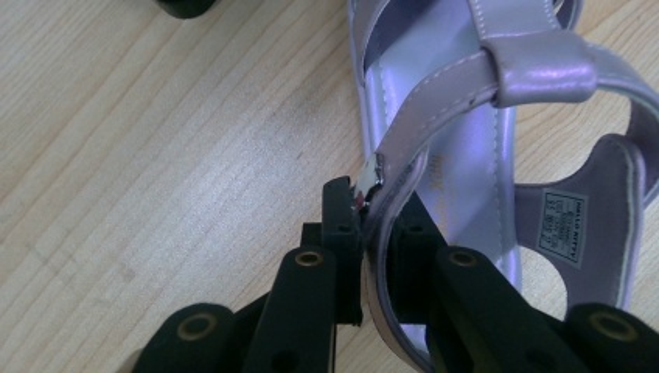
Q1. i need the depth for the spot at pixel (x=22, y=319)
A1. Depth: 5.4 in.

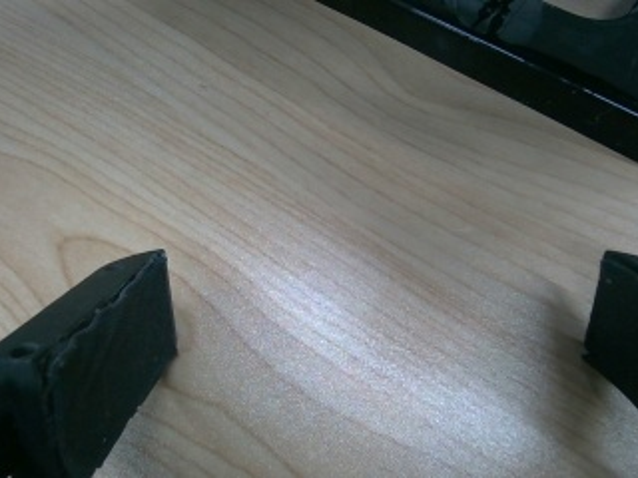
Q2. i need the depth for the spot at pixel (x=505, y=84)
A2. Depth: 4.9 in.

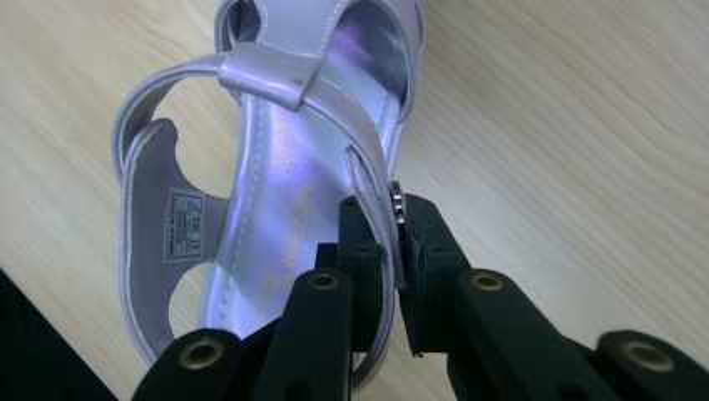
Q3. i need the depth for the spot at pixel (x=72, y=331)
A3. Depth: 6.2 in.

